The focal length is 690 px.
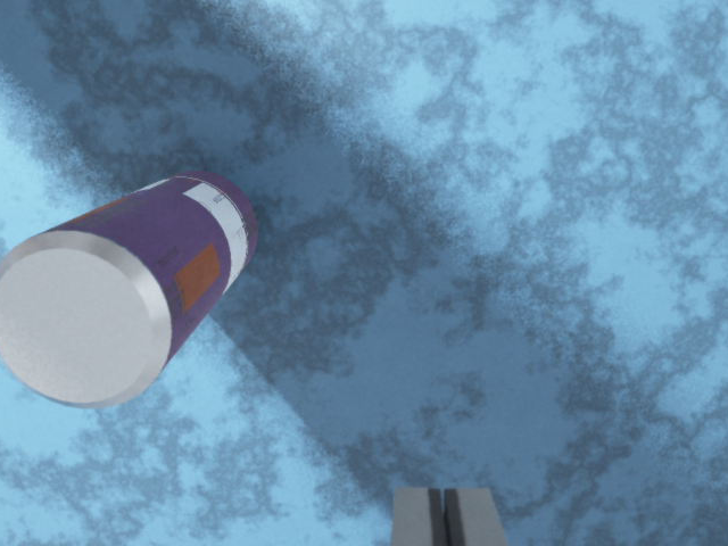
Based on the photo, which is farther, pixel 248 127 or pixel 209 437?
pixel 209 437

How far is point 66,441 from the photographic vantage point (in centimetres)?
35.2

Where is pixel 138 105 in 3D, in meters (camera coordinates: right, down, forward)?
(-0.100, -0.074, 0.304)

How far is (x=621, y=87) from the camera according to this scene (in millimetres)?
293

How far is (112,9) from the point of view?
294 millimetres

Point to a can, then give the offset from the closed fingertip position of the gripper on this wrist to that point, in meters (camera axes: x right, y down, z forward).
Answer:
(117, 288), offset (-0.082, -0.044, 0.046)

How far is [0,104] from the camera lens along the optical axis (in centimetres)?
30.7

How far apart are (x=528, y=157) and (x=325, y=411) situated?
0.155 metres

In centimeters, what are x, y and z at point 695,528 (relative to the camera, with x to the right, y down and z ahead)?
(16.9, 13.0, 35.0)

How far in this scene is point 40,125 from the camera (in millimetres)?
309

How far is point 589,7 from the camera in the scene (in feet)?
0.936

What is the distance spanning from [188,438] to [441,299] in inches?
5.77

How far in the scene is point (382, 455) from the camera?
346mm

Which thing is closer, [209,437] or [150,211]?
[150,211]

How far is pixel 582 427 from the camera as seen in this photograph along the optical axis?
0.337 metres

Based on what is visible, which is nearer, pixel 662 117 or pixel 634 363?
pixel 662 117

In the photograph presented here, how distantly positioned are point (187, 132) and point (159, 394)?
5.11 inches

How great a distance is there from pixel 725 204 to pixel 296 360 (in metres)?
0.208
